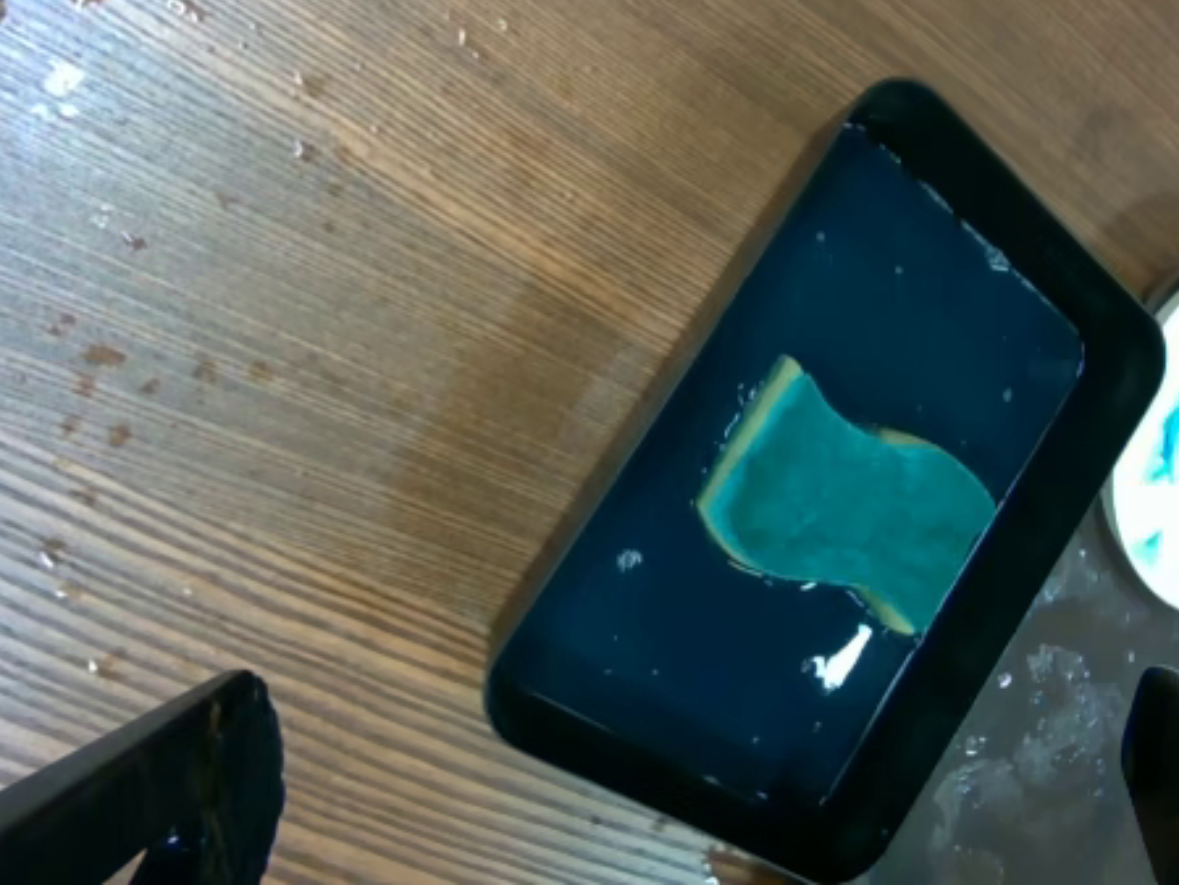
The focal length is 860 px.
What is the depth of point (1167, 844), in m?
0.087
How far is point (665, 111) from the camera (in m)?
0.310
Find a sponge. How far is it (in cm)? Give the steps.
Pixel: (846, 500)
Edges: (799, 580), (889, 432)
Size in pixels = sqrt((889 - 799)**2 + (580 - 432)**2) = 173 px
Physical size ~ 6.7 cm
Distance from the camera = focal length * physical size / size in pixels = 860 * 6.7 / 173 = 33.3 cm
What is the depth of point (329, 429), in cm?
28.3
